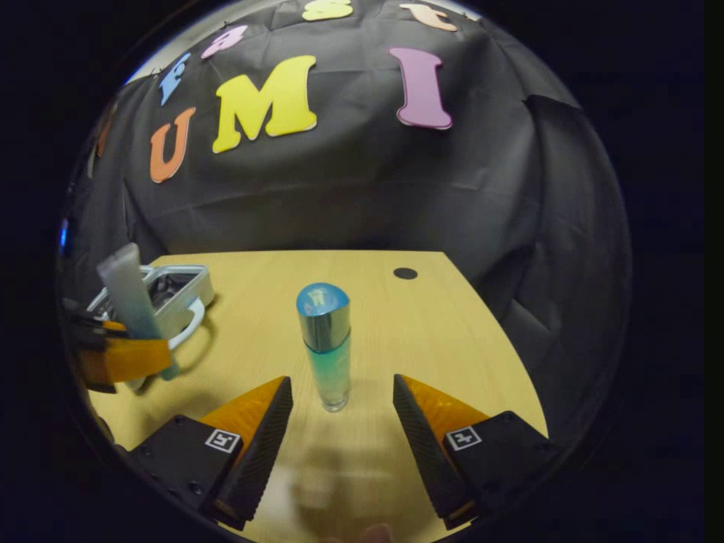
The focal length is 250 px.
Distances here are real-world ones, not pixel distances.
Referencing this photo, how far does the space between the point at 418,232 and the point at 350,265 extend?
22.9 cm

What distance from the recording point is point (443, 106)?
1.471ft

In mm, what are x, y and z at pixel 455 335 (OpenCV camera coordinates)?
(142, 109, 328)

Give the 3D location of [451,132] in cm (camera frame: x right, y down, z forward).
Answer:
(24.5, -41.6, 49.5)

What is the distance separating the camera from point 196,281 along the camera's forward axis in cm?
32.9

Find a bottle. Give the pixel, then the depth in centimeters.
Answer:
(325,347), 15.8 centimeters

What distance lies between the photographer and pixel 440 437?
0.07m

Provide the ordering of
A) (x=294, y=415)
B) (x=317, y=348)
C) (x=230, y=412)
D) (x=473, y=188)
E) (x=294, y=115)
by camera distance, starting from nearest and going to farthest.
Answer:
(x=230, y=412)
(x=317, y=348)
(x=294, y=415)
(x=294, y=115)
(x=473, y=188)

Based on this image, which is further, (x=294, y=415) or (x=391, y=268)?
(x=391, y=268)

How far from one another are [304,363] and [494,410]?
0.820 feet

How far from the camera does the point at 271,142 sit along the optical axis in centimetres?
50.9

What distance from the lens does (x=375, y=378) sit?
10.30 inches

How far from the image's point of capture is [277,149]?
1.704 ft

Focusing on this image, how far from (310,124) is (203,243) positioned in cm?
56.3

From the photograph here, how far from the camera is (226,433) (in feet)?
0.20

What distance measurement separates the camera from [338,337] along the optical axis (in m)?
0.16

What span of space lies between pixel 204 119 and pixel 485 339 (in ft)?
3.18

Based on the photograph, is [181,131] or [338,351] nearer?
[338,351]
